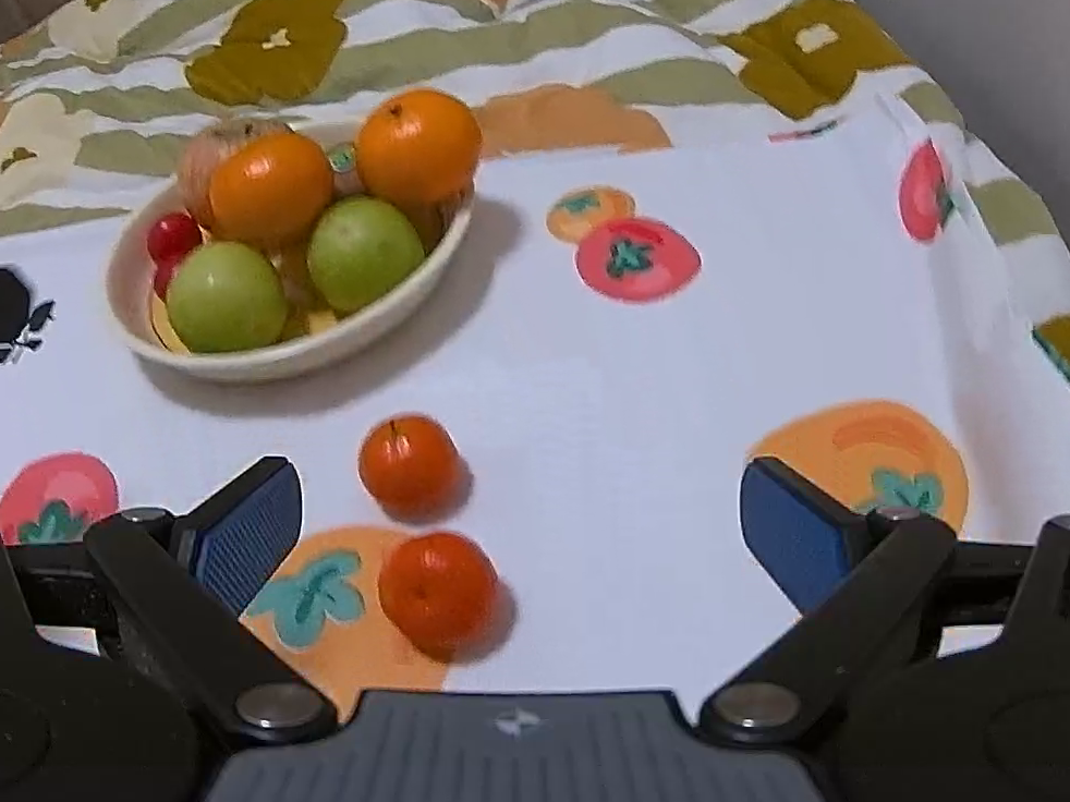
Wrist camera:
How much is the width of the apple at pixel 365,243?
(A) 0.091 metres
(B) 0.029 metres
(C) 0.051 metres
(C) 0.051 metres
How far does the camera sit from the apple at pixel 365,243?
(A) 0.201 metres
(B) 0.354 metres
(B) 0.354 metres
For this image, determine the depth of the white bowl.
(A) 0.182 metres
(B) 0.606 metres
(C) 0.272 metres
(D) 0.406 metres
(D) 0.406 metres
